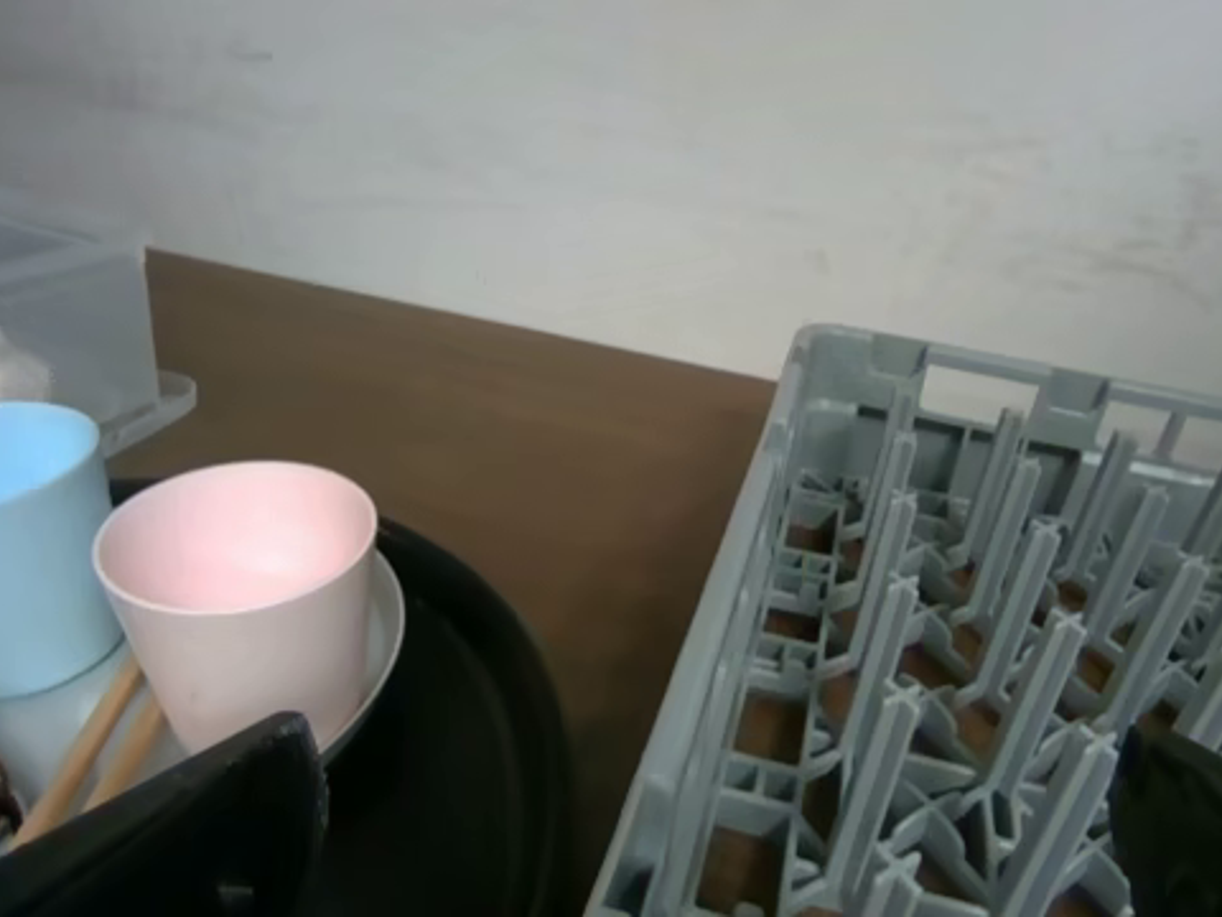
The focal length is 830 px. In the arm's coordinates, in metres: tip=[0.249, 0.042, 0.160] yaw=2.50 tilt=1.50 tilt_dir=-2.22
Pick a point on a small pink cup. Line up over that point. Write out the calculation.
Small pink cup: pixel (230, 551)
Going straight down, the gripper lands: below the picture
Error right in the picture ≈ -0.152 m
Error up in the picture ≈ 0.161 m
Picture right, in the arm's axes = (cos(yaw), sin(yaw)) = (cos(2.50), sin(2.50)) = (-0.801, 0.598)
Picture up, in the arm's axes = (-sin(yaw), cos(yaw)) = (-0.598, -0.801)
Move = error right * picture right + error up * picture up = -0.152 * (-0.801, 0.598) + 0.161 * (-0.598, -0.801) = (0.025, -0.220) m
Target = tip + move = (0.249, 0.042) + (0.025, -0.220) = (0.274, -0.178) m
Length of the move = sqrt(0.025^2 + (-0.220)^2) = 0.221 m
Lined up before moving (within 0.02 m)? 0.221 >= 0.02, so no
